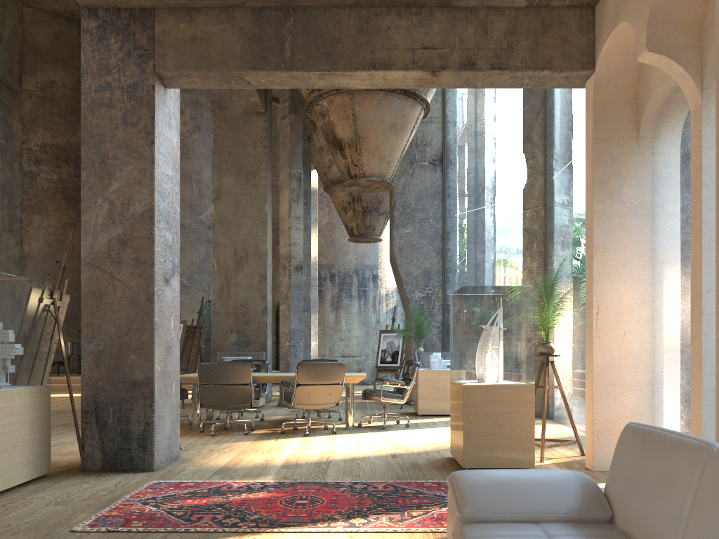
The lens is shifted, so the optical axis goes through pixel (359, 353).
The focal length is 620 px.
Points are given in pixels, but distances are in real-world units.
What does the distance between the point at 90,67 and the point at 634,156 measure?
4.59 m

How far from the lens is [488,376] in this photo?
33.9m

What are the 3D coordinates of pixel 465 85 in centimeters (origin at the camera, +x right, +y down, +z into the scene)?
(92, -233, 539)

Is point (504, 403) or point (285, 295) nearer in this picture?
point (504, 403)

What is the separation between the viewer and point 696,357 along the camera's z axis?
4.27m

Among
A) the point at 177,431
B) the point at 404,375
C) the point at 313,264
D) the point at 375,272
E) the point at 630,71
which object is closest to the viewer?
the point at 630,71

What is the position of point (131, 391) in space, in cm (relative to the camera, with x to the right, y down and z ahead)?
(-189, 32, 512)

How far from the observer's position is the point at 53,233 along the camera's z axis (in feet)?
63.2

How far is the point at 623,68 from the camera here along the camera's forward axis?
16.7 feet

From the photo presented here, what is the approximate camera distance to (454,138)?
26334 millimetres

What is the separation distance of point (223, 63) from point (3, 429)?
333 centimetres

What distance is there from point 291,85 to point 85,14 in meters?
1.76

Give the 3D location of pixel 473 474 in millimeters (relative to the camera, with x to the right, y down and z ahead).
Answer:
(453, 482, 2451)

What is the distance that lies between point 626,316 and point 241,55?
3875 millimetres

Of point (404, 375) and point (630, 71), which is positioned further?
point (404, 375)

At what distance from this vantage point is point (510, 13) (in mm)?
5108

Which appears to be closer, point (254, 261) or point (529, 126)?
point (529, 126)

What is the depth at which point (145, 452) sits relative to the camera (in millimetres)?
5119

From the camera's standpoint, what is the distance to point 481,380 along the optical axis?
34030 millimetres

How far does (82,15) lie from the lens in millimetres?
5119

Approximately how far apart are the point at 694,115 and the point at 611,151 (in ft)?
2.95

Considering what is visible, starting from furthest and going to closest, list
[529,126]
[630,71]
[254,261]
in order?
[254,261], [529,126], [630,71]

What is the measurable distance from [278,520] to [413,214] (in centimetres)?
885
